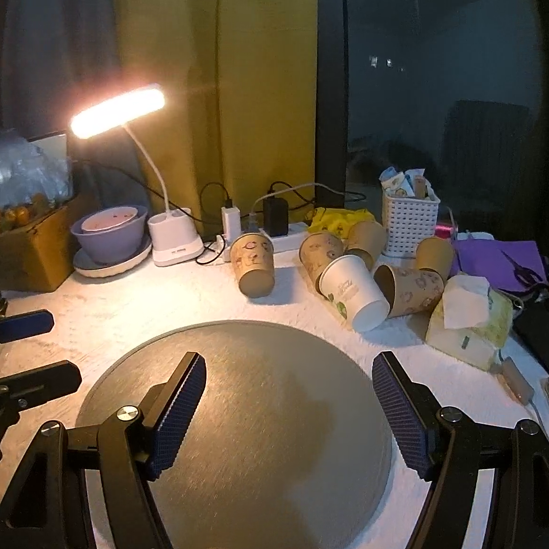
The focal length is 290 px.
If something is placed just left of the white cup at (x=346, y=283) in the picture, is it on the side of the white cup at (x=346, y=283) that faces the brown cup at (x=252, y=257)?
yes

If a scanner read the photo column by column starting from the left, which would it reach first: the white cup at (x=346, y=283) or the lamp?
the lamp

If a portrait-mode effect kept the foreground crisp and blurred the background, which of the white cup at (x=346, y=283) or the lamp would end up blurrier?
the lamp

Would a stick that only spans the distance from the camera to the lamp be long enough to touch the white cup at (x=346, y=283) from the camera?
yes

